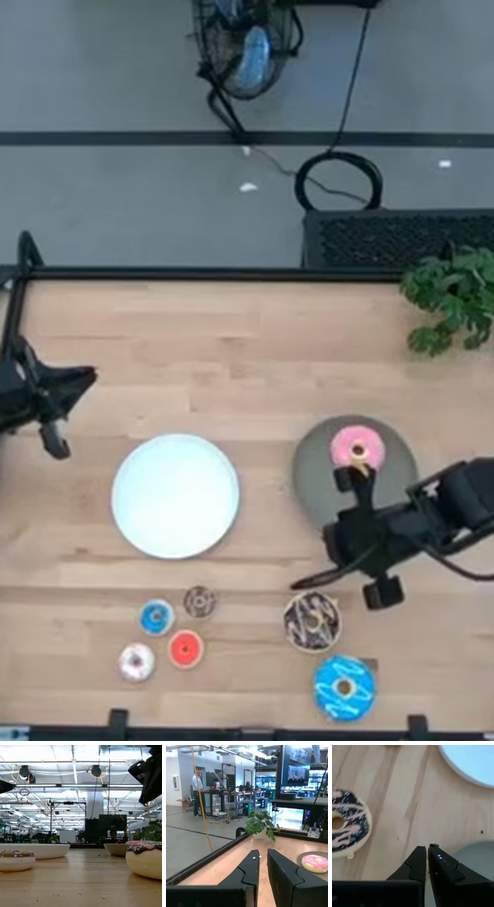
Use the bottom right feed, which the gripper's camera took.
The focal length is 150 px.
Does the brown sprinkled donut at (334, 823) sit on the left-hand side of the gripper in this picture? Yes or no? Yes.
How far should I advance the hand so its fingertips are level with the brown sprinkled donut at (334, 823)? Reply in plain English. 2.9 inches along the approach axis.
